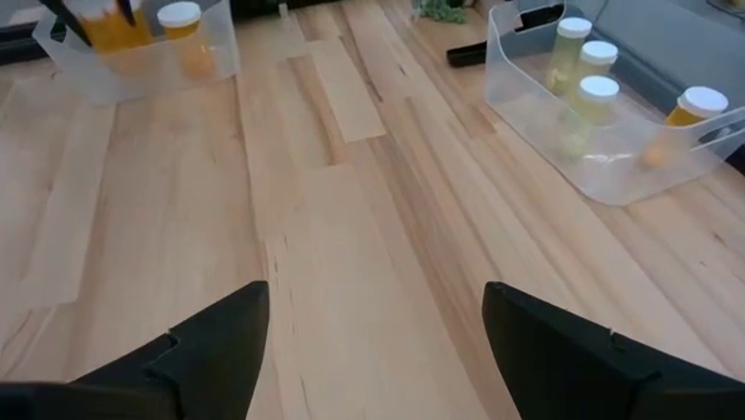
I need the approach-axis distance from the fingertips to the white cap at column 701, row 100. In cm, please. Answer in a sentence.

In the pointing direction, the distance still to close between the jaws and the white cap at column 701, row 100 is 19.9 centimetres.

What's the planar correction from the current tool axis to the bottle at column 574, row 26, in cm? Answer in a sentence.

To point right at the bottle at column 574, row 26, I need to shift 19.3 centimetres right and 9.8 centimetres up.

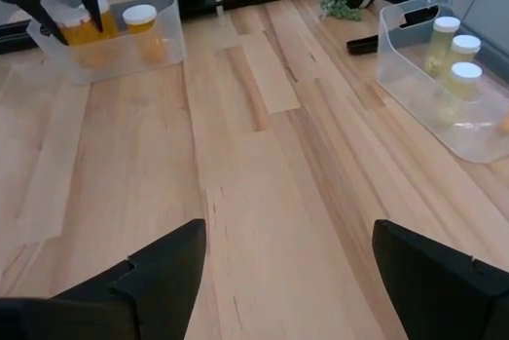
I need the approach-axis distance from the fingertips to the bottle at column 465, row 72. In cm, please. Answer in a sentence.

In the pointing direction, the distance still to close between the jaws and the bottle at column 465, row 72 is 22.1 centimetres.

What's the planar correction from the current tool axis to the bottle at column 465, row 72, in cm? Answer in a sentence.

To point right at the bottle at column 465, row 72, I need to shift 18.2 centimetres right and 4.5 centimetres up.

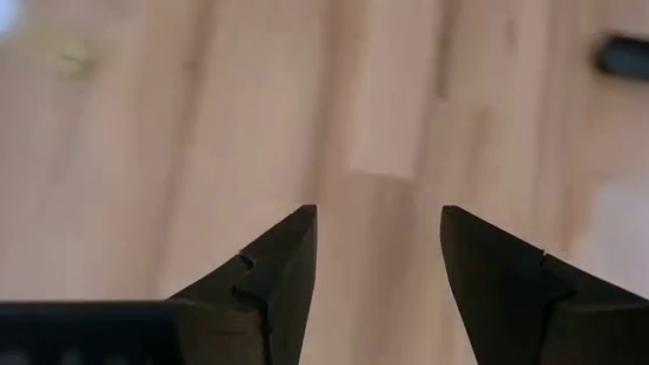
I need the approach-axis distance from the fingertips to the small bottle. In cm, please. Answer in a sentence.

In the pointing direction, the distance still to close between the jaws and the small bottle is 8.4 centimetres.

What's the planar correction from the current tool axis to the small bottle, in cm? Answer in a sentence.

To point right at the small bottle, I need to shift 16.3 centimetres left and 4.9 centimetres up.

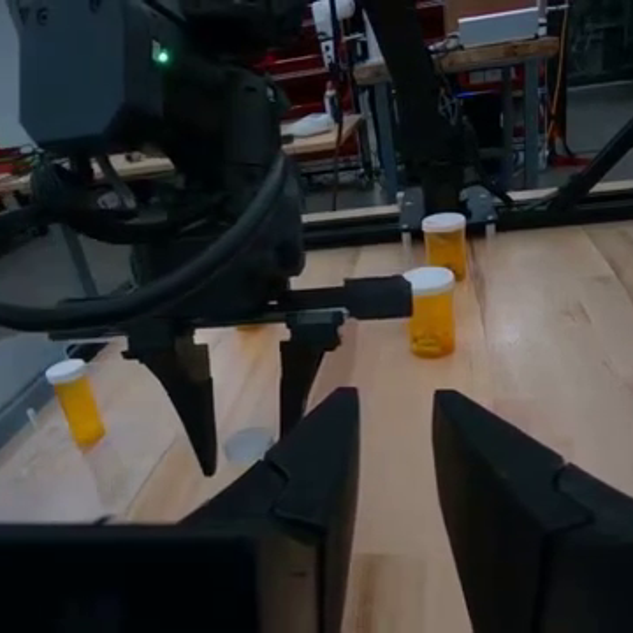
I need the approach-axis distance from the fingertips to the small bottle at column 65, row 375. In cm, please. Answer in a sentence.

In the pointing direction, the distance still to close between the jaws and the small bottle at column 65, row 375 is 26.8 centimetres.

